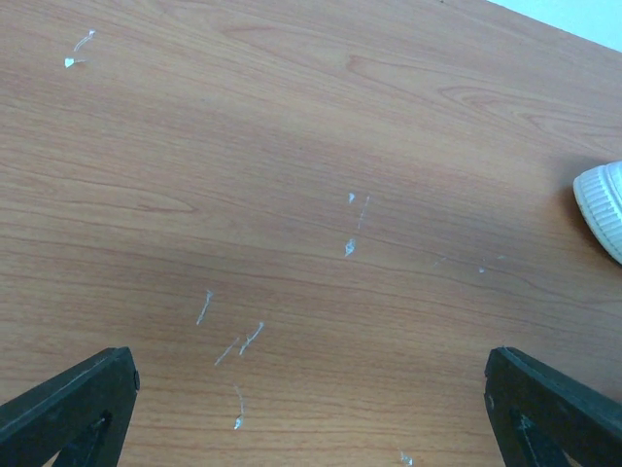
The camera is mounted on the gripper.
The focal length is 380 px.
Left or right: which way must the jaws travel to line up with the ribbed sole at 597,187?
right
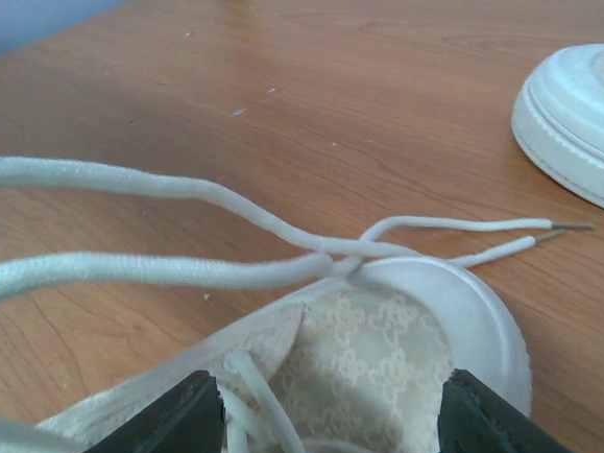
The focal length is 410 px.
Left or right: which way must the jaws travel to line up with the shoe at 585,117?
right
